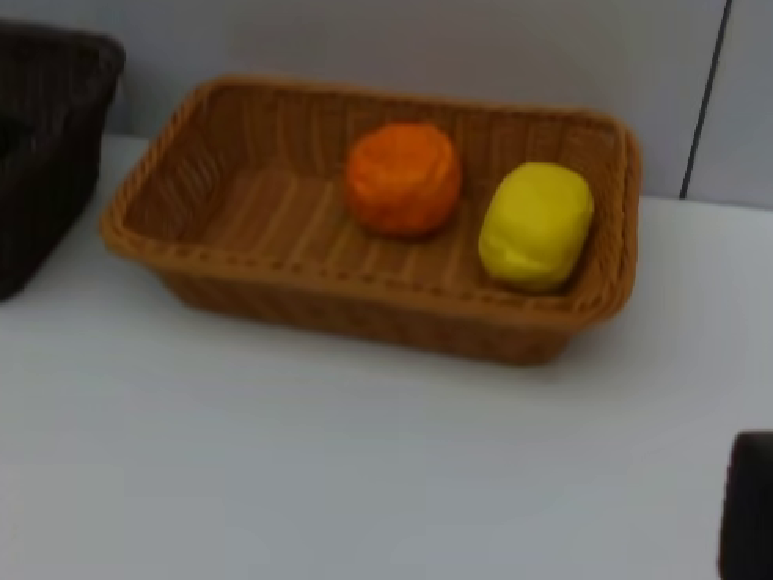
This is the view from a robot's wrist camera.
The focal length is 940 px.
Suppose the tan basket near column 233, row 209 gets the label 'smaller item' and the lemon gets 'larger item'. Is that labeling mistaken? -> Yes
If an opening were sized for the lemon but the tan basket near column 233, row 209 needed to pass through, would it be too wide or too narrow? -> Too narrow
